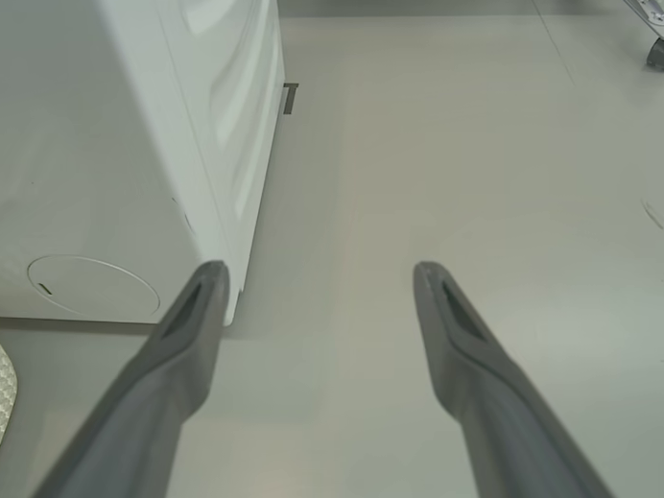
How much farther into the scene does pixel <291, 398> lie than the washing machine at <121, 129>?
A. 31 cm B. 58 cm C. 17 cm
C
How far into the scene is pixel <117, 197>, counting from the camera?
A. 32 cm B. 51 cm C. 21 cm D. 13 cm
A
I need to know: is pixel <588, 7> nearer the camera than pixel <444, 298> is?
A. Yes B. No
B
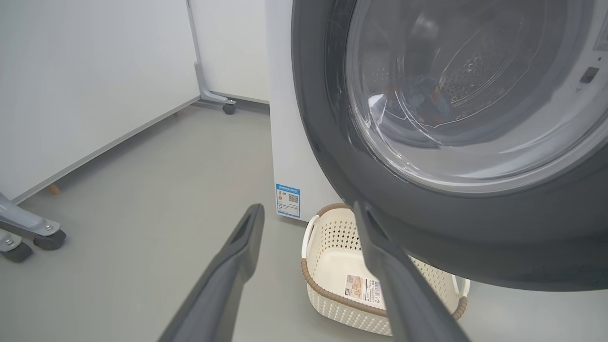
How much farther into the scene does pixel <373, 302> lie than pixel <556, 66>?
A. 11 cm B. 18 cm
B
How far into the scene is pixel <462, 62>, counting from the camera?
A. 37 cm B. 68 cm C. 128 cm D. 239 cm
A
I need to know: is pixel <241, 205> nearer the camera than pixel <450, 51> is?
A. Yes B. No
B
